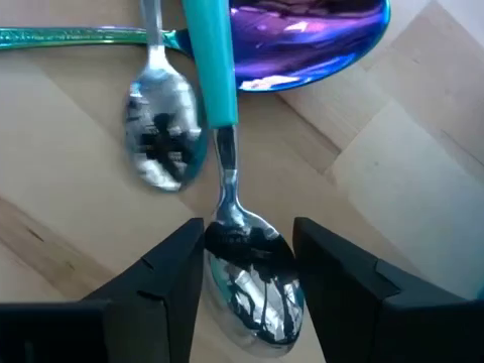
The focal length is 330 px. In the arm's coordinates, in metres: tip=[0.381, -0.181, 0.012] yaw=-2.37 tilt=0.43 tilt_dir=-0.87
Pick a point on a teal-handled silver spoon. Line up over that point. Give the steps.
Teal-handled silver spoon: pixel (251, 282)
Where the gripper would land: (258, 236)
Error right in the image ≈ -0.003 m
Error up in the image ≈ -0.014 m
Image right, in the arm's axes = (cos(yaw), sin(yaw)) = (cos(-2.37), sin(-2.37)) = (-0.717, -0.697)
Image up, in the arm's axes = (-sin(yaw), cos(yaw)) = (0.697, -0.717)
Move = error right · image right + error up · image up = -0.003 · (-0.717, -0.697) + (-0.014) · (0.697, -0.717) = (-0.008, 0.012) m
New position = tip + move = (0.381, -0.181) + (-0.008, 0.012) = (0.373, -0.169) m
Distance to move = √((-0.008)² + 0.012²) = 0.014 m
Lined up to begin with (within 0.02 m)? 0.014 < 0.02, so yes
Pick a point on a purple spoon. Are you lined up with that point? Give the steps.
Purple spoon: pixel (309, 40)
Where the gripper would land: (258, 236)
Error right in the image ≈ 0.015 m
Error up in the image ≈ 0.063 m
Image right, in the arm's axes = (cos(yaw), sin(yaw)) = (cos(-2.37), sin(-2.37)) = (-0.717, -0.697)
Image up, in the arm's axes = (-sin(yaw), cos(yaw)) = (0.697, -0.717)
Move = error right · image right + error up · image up = 0.015 · (-0.717, -0.697) + 0.063 · (0.697, -0.717) = (0.033, -0.056) m
New position = tip + move = (0.381, -0.181) + (0.033, -0.056) = (0.414, -0.237) m
Distance to move = √(0.033² + (-0.056)²) = 0.065 m
Lined up (within 0.02 m)? 0.065 ≥ 0.02, so no
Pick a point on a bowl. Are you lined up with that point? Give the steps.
Bowl: pixel (237, 247)
Where the gripper would land: (258, 236)
Error right in the image ≈ -0.007 m
Error up in the image ≈ -0.003 m
Image right, in the arm's axes = (cos(yaw), sin(yaw)) = (cos(-2.37), sin(-2.37)) = (-0.717, -0.697)
Image up, in the arm's axes = (-sin(yaw), cos(yaw)) = (0.697, -0.717)
Move = error right · image right + error up · image up = -0.007 · (-0.717, -0.697) + (-0.003) · (0.697, -0.717) = (0.003, 0.007) m
New position = tip + move = (0.381, -0.181) + (0.003, 0.007) = (0.384, -0.174) m
Distance to move = √(0.003² + 0.007²) = 0.008 m
Lined up (within 0.02 m)? 0.008 < 0.02, so yes
